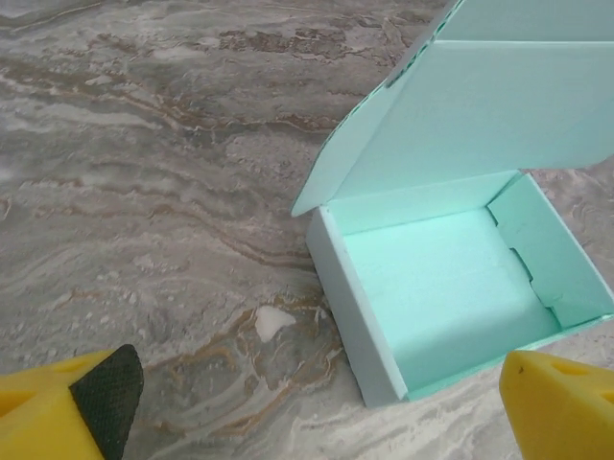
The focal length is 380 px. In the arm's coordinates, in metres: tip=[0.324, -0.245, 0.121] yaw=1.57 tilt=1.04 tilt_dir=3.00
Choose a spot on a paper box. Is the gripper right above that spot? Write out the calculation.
Paper box: pixel (451, 278)
Where the gripper would land: (266, 420)
Gap right in the image ≈ 0.113 m
Gap up in the image ≈ 0.085 m
Image right, in the arm's axes = (cos(yaw), sin(yaw)) = (cos(1.57), sin(1.57)) = (0.001, 1.000)
Image up, in the arm's axes = (-sin(yaw), cos(yaw)) = (-1.000, 0.001)
Move = gap right × image right + gap up × image up = 0.113 × (0.001, 1.000) + 0.085 × (-1.000, 0.001) = (-0.085, 0.113) m
Target = tip + move = (0.324, -0.245) + (-0.085, 0.113) = (0.239, -0.132) m
Length of the move = √((-0.085)² + 0.113²) = 0.141 m
Lined up (within 0.02 m)? 0.141 ≥ 0.02, so no
